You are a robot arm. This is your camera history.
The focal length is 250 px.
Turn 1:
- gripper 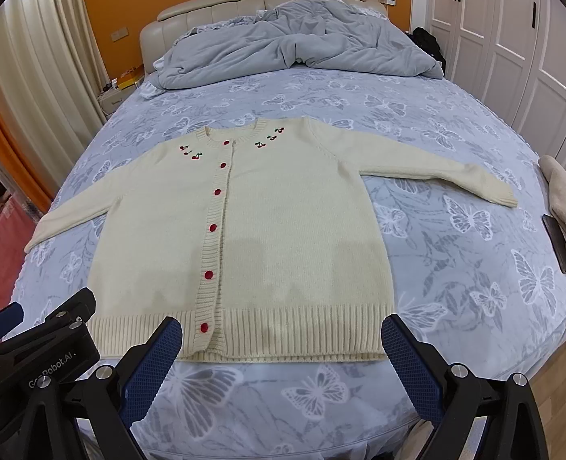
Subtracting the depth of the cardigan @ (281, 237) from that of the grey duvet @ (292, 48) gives 505 millimeters.
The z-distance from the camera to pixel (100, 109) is 1406 millimeters.
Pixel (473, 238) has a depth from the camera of 343 millimeters.
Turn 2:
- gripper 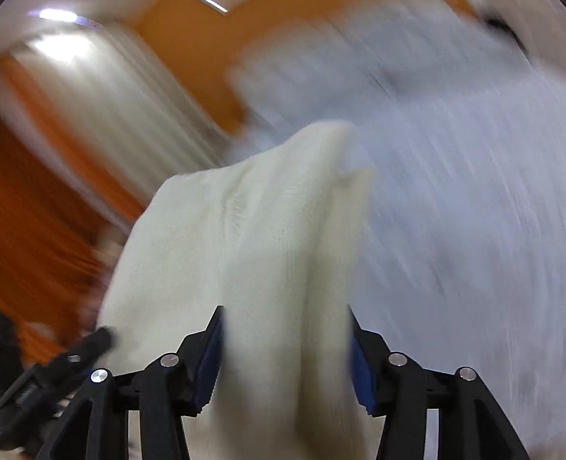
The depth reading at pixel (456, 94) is 468 millimeters.
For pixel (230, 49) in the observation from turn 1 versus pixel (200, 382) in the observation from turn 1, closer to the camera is pixel (200, 382) in the observation from turn 1.
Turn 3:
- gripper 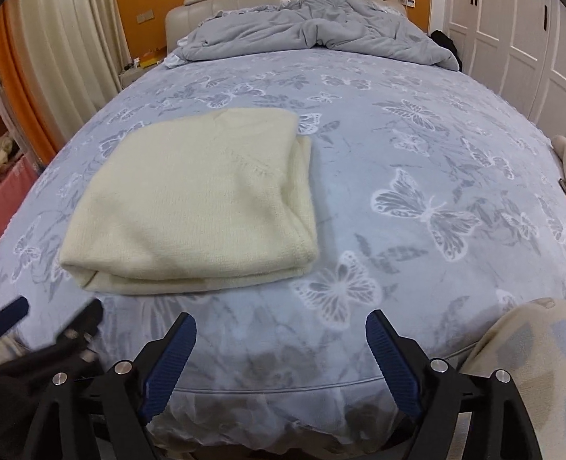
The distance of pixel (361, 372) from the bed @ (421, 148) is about 323 millimeters.
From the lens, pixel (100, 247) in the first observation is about 387 millimeters away.
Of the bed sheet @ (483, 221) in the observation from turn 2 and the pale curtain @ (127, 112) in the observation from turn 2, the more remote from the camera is the pale curtain.
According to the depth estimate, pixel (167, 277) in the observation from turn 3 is 181 millimeters from the camera.
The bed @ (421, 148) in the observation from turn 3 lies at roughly 326 millimeters from the camera.
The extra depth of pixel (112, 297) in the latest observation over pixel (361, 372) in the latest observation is 40 millimeters.
